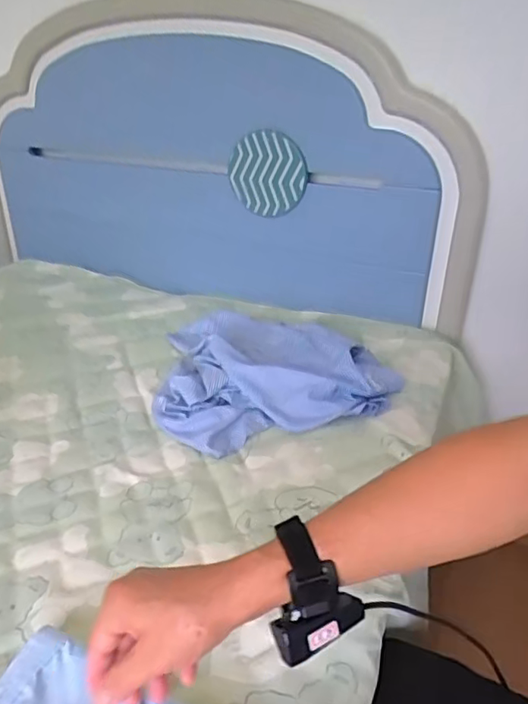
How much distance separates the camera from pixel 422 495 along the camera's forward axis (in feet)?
1.288

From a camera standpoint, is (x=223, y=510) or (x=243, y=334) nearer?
(x=223, y=510)

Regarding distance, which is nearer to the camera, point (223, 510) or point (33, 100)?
point (223, 510)

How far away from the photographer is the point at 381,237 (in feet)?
4.208

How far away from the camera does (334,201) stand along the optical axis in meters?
1.224

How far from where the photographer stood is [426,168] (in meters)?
1.152

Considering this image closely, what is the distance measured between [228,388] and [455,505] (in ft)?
1.934

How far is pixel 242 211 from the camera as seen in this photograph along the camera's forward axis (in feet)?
4.172

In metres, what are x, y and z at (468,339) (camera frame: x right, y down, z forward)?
(0.485, -0.030, 1.325)

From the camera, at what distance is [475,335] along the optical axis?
1.308 m

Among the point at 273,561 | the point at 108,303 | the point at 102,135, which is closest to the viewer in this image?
the point at 273,561

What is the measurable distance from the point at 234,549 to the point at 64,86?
1.227 meters

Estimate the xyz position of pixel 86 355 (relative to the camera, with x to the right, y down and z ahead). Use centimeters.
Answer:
(-35.9, 0.7, 113.1)

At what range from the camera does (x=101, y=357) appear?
1.120m

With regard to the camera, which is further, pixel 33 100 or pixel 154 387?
pixel 33 100

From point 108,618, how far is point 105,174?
122.5cm

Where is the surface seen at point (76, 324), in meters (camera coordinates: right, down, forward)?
(-0.415, -0.061, 1.234)

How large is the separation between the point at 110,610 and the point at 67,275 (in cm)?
122.8

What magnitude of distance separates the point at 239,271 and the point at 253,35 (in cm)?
54.9

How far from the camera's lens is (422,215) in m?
1.218

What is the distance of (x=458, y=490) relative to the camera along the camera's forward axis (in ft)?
1.272

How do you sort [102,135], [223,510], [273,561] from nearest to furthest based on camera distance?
[273,561] → [223,510] → [102,135]

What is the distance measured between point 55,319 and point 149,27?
68.4cm
